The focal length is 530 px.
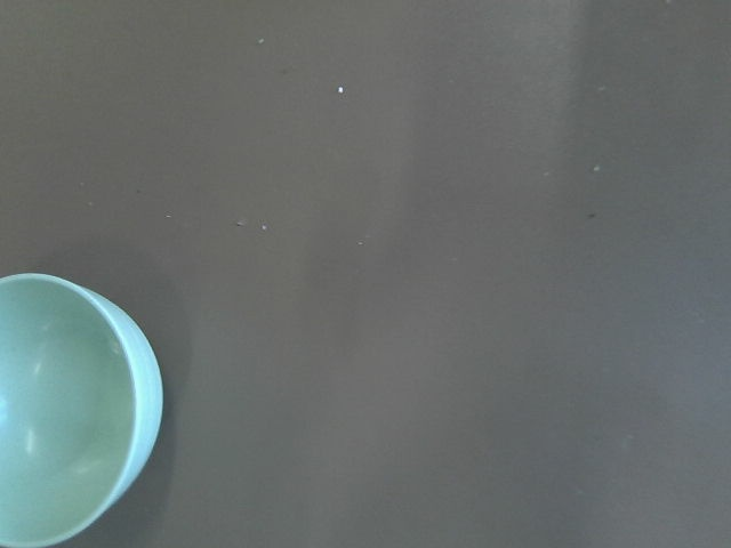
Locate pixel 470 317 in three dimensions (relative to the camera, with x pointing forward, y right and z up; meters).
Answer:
(0.261, 0.051, -0.023)

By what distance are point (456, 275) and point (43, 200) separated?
249mm

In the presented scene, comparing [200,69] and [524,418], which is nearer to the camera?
[524,418]

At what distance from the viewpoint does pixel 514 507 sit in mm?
249

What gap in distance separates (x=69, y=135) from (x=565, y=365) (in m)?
0.309

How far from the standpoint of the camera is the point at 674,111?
0.816 ft

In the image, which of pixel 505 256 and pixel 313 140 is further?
pixel 313 140

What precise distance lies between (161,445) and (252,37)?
9.17 inches

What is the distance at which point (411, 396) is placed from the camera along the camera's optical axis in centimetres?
26.3

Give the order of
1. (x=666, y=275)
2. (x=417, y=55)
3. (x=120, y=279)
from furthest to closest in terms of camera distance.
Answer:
(x=120, y=279) > (x=417, y=55) > (x=666, y=275)

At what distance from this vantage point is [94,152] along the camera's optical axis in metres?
0.313

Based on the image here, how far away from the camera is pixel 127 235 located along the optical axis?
11.95 inches

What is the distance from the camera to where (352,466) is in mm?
267

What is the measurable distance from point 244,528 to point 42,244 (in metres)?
0.202

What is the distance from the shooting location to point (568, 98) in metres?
0.259

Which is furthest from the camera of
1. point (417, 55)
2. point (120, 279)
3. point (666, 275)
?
point (120, 279)

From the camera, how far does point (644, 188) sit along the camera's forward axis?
0.816ft

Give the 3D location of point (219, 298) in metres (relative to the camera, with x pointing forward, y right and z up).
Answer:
(0.289, -0.080, -0.014)

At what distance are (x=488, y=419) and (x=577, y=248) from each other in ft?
0.304

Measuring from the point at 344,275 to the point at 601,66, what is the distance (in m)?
0.163

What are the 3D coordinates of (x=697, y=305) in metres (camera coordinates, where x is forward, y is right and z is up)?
(0.240, 0.150, -0.015)

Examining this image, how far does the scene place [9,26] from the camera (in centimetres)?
33.4

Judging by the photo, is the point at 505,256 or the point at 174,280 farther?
the point at 174,280
